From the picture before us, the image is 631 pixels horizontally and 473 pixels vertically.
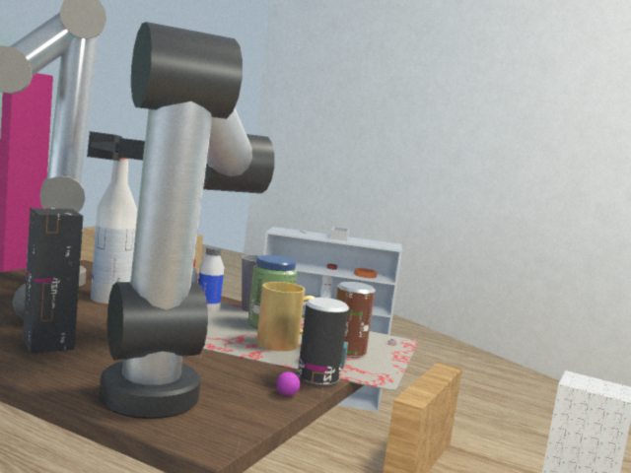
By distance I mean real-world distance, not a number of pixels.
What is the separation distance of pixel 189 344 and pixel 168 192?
20.1 cm

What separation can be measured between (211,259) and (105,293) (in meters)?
0.215

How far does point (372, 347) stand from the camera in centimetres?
120.4

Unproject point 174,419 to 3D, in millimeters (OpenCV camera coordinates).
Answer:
(-179, 231, 823)

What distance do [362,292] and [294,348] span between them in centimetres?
15.6

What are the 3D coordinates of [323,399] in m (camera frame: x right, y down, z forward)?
(0.012, 0.237, 0.946)

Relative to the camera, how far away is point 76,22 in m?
1.263

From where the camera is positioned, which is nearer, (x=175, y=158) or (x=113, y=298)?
(x=175, y=158)

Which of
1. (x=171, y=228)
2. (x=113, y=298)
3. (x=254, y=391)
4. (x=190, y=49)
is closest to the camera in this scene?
(x=190, y=49)

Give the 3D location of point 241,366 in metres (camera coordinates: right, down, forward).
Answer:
(-0.118, 0.206, 1.035)

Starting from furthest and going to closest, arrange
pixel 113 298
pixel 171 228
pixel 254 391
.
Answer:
pixel 254 391 > pixel 113 298 > pixel 171 228

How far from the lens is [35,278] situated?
0.965 meters

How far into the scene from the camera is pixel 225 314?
1.296m

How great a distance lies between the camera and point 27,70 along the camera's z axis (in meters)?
1.223

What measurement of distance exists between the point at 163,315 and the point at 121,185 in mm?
532

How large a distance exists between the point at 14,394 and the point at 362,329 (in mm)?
548

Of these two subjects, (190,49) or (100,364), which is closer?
(190,49)

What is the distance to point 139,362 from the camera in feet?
2.721

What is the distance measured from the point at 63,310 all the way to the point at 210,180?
30.0 centimetres

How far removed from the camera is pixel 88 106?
4.363 ft

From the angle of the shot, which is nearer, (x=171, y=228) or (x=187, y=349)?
(x=171, y=228)

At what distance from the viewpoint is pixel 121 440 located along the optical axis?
77.4 cm

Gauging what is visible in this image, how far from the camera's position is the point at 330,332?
3.189ft
